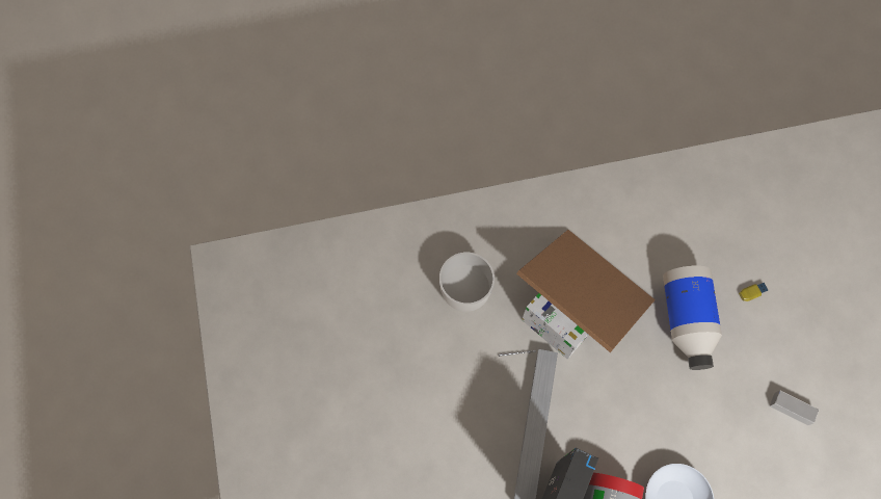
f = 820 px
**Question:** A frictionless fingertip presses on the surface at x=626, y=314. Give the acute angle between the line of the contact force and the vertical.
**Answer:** approximately 33 deg

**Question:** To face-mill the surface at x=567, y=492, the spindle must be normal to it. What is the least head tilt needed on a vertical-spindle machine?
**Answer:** approximately 0 deg

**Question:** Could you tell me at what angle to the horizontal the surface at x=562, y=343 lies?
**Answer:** approximately 89 deg

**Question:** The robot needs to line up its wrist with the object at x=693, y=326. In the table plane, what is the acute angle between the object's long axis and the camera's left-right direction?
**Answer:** approximately 87 deg

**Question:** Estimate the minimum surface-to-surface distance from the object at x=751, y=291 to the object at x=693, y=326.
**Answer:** approximately 0.048 meters

